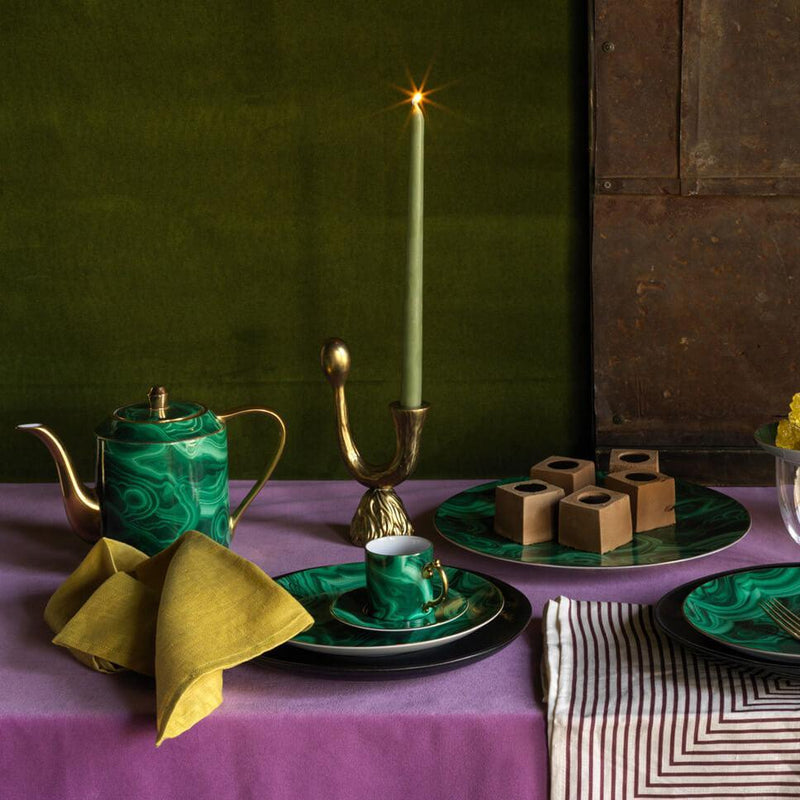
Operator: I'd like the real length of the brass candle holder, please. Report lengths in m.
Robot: 0.21 metres.
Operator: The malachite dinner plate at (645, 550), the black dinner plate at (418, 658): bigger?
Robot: I think the malachite dinner plate.
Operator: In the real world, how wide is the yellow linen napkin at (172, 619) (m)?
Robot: Looks like 0.22 metres.
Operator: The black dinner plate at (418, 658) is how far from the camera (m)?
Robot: Depth: 1.30 metres.
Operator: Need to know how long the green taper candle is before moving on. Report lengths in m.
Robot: 0.31 metres, roughly.
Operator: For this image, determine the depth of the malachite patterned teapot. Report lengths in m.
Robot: Maybe 1.50 metres.
